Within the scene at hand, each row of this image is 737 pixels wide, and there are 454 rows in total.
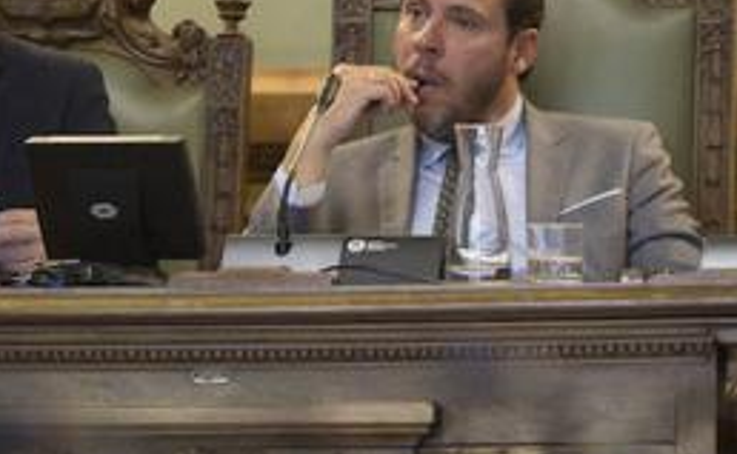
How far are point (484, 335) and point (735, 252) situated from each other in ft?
3.42

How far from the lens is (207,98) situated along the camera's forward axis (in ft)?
28.0

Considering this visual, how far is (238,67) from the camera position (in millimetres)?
8523

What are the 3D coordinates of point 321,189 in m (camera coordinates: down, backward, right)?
(-0.06, -7.89, -0.07)

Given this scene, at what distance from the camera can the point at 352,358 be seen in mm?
6118

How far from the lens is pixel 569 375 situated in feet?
20.1

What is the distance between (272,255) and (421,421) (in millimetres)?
1067

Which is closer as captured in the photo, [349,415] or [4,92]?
[349,415]

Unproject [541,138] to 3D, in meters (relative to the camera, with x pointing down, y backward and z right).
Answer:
(-0.13, -7.96, 0.26)

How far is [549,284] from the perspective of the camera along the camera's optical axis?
21.0 feet

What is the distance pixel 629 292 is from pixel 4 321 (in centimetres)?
74

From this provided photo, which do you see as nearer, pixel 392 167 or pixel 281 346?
pixel 281 346

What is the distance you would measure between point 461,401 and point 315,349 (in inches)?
7.6

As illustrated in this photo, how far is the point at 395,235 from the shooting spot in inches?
282

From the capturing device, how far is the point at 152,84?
28.3ft

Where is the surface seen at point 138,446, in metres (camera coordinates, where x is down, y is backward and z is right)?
(0.25, -6.08, -0.26)

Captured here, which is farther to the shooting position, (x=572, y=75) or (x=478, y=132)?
(x=572, y=75)

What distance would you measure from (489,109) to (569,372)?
6.50ft

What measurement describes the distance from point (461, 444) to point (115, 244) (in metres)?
1.06

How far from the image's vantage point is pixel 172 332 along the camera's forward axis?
6154 millimetres

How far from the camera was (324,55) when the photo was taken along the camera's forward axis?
10.1 meters
